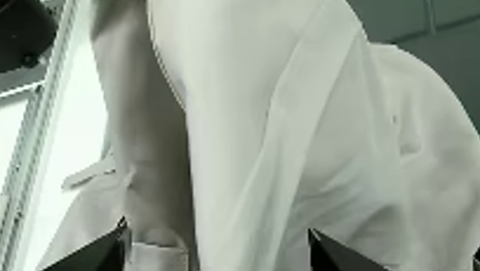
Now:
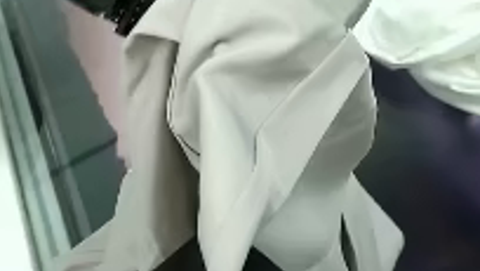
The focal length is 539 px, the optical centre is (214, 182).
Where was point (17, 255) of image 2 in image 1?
[91, 126]
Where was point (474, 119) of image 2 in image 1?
out of view
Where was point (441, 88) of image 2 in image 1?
out of view
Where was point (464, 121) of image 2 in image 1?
out of view
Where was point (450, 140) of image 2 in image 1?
out of view
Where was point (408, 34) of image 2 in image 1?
out of view
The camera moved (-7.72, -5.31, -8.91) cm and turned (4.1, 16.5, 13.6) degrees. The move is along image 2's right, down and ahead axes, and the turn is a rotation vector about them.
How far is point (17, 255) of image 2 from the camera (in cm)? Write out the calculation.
Same point in image 1: (91, 126)
Lens distortion: small
Corrected for the turn = (91, 126) rotated by (-4.1, -16.5, -13.6) degrees = (-94, 214)
Shift in x = -94 - 17 = -111 px
Pixels from centre = -94 - 214 = -308 px
Depth = (focal length * move right - pixels from centre * move ahead) / shift = (539 * (-7.72) - (-308) * (-8.91)) / (-111) = (-4161.08 - 2744.28) / (-111) = -6905.36 / (-111) = 62.2 cm
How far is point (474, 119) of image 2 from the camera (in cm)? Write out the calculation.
Same point in image 1: out of view, so can't triangulate
Depth by eye ~ 55.3 cm
